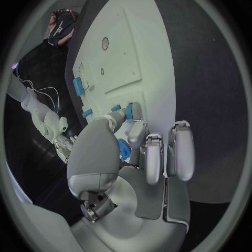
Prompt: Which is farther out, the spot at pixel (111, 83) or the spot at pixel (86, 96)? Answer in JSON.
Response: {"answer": "spot at pixel (86, 96)"}

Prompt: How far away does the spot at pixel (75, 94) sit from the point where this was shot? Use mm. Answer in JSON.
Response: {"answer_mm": 364}

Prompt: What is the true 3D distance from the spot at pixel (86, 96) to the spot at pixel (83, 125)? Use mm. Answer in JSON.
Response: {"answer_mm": 338}

